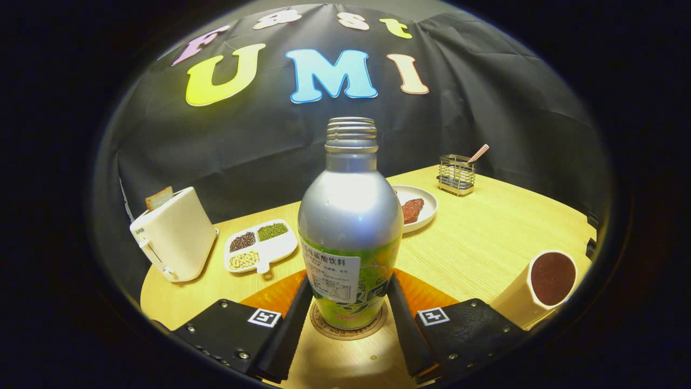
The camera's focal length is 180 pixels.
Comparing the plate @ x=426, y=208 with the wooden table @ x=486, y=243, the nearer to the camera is the wooden table.
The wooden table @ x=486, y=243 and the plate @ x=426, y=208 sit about 0.157 m from each other.
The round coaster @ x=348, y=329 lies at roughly 0.128 m from the camera.
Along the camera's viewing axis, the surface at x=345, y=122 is 0.082 m out.
